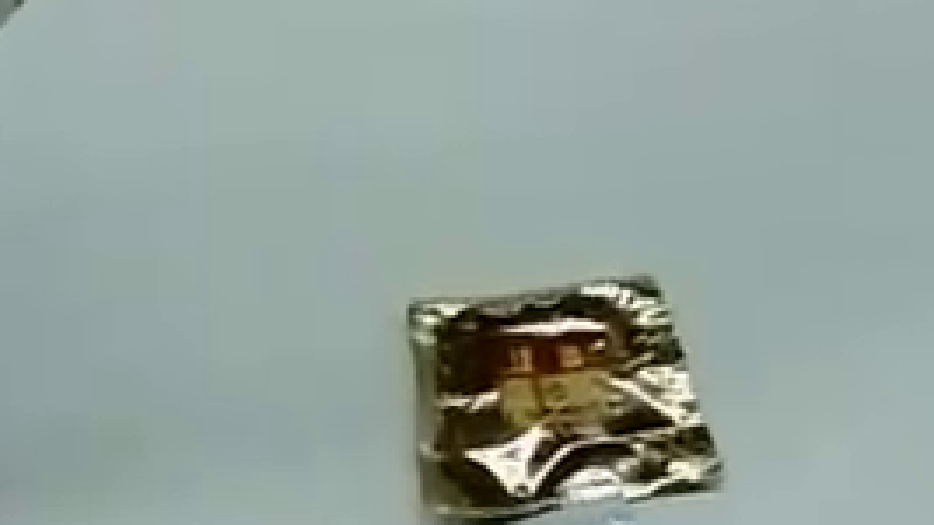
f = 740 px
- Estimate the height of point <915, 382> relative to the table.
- 0.000m.
